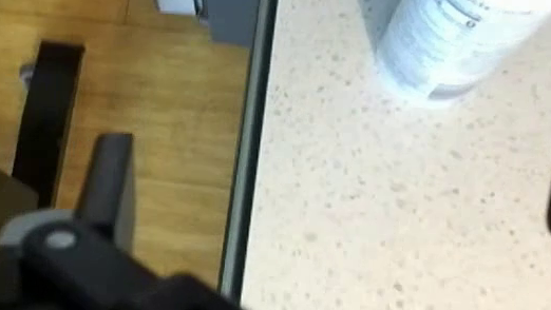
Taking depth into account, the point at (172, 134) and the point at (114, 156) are 125 cm apart.
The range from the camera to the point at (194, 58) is 140 cm.
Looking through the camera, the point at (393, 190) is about 42 cm away.
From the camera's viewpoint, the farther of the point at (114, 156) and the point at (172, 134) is the point at (172, 134).
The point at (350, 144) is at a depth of 42 cm.
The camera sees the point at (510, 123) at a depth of 43 cm.
